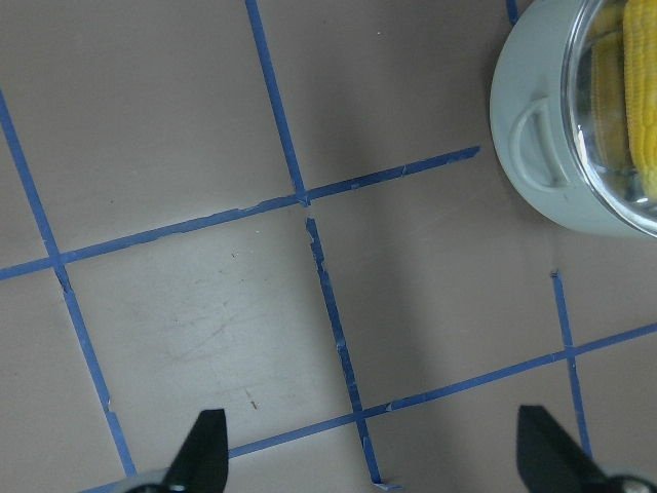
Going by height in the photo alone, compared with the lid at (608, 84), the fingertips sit lower.
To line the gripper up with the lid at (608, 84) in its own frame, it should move 24.2cm to the right and 17.6cm up.
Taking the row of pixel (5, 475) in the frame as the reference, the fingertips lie above it.
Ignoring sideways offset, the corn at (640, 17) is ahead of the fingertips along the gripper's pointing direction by 25.9cm.
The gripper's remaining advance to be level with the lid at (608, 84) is 30.4cm.
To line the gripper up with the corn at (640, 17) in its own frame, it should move 24.1cm to the right and 22.0cm up.
